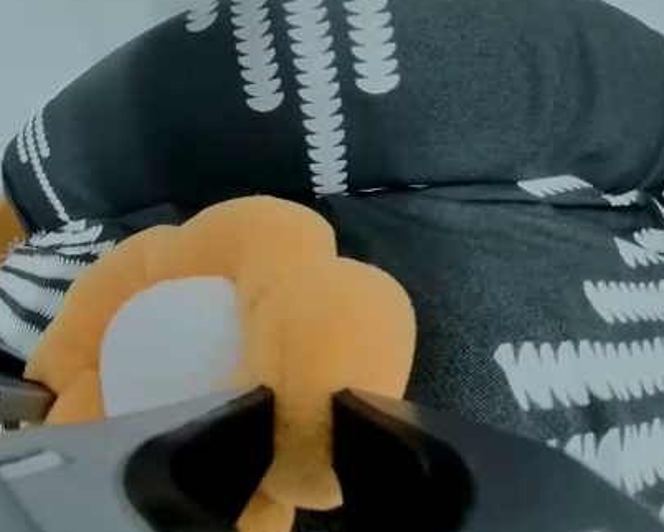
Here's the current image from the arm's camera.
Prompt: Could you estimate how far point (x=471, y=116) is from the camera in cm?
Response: About 23.9 centimetres.

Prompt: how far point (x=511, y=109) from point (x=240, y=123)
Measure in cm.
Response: About 31.5 centimetres apart.

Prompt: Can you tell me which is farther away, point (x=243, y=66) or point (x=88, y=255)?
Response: Point (x=88, y=255), it's more distant.

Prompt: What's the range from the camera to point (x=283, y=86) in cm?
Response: Its depth is about 23.6 centimetres.

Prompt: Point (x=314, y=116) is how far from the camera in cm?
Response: Looks like 25.8 centimetres.

